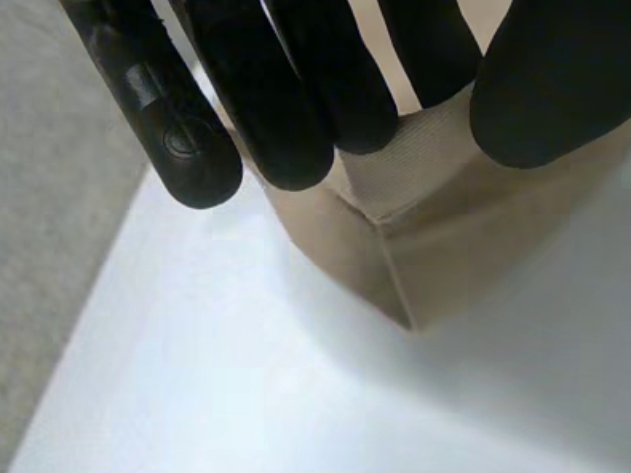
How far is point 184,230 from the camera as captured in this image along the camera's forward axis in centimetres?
40.3

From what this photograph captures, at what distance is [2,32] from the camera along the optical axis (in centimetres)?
49.0

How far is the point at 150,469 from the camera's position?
0.969 feet

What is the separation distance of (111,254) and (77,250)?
0.086 feet

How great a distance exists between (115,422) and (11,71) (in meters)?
0.295

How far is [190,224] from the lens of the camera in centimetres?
39.7

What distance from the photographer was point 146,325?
0.387 metres

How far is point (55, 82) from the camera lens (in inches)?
20.09

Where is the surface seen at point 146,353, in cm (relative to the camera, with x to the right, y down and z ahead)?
(-9.4, 6.5, 36.5)

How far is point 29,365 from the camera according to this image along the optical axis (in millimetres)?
508

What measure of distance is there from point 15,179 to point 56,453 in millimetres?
208

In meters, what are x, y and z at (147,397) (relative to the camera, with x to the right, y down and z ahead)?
(-0.086, 0.082, 0.337)

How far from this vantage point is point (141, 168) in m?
0.547

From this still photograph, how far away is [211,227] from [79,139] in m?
0.218

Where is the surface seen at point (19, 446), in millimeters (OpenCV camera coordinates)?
(-222, 158, 504)

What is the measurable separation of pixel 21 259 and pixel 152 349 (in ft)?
0.665

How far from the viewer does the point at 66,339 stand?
52.0 centimetres
